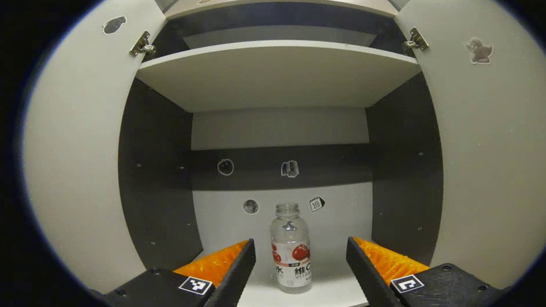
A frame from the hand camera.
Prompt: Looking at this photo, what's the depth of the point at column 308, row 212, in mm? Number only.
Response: 429

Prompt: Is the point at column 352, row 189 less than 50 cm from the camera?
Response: yes

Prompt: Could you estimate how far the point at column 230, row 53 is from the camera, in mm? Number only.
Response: 219

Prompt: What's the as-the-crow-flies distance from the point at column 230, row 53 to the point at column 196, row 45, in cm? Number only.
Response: 22.6

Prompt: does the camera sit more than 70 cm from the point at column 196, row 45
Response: no

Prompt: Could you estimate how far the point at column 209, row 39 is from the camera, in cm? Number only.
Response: 32.9

